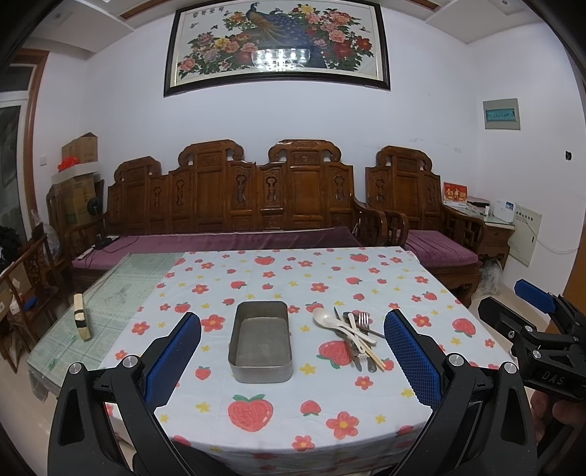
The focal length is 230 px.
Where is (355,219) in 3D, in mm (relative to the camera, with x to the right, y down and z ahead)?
(442, -134, 1558)

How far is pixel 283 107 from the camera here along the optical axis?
1475mm

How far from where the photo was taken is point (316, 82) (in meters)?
1.41

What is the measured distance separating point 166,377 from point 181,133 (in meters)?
1.87

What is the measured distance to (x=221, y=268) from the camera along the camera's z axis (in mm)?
828

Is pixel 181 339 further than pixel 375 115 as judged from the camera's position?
No

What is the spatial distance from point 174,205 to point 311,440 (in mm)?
1726

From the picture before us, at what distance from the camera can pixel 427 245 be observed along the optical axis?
1.25 meters

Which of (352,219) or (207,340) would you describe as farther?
(352,219)

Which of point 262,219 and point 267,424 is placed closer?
point 267,424

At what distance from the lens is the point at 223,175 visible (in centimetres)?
156.3

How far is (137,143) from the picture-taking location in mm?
1480

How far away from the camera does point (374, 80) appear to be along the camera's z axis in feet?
4.56

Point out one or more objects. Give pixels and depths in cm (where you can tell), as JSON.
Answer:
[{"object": "strawberry-print tablecloth", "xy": [293, 403], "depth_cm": 32.6}, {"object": "white spoon", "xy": [322, 317], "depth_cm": 54.3}, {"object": "carved wooden sofa", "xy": [234, 219], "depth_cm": 159.2}, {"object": "empty metal tin", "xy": [262, 339], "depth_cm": 48.4}, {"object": "small block", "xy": [82, 317]}]

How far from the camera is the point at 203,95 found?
140.7 cm

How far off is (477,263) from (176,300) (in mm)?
1649

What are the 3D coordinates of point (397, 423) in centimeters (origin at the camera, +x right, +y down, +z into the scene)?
(18.3, 31.8, 26.0)

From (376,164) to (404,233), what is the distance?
30.06 inches
